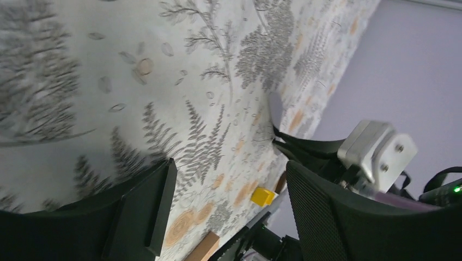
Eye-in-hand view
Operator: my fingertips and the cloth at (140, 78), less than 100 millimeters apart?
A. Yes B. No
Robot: A
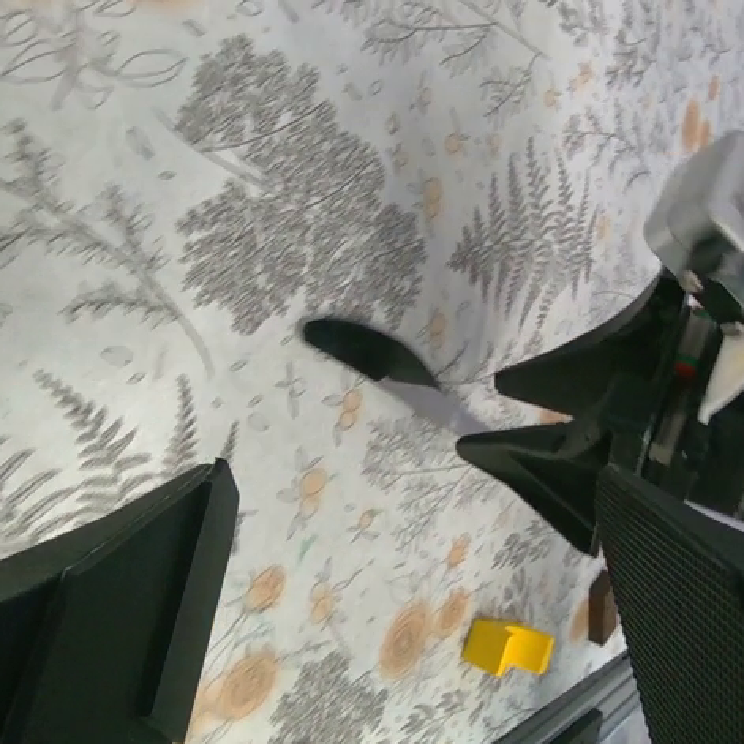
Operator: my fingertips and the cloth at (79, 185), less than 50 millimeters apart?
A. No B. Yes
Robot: A
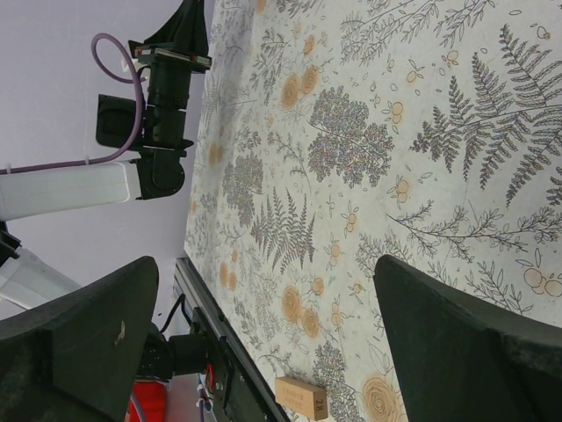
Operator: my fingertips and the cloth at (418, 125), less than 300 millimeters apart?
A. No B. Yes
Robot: B
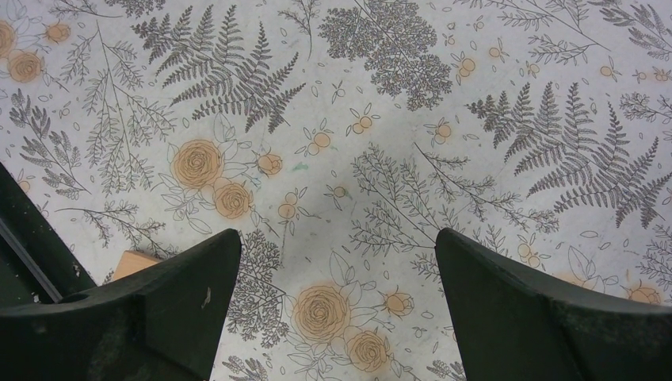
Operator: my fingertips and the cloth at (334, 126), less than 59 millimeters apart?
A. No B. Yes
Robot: A
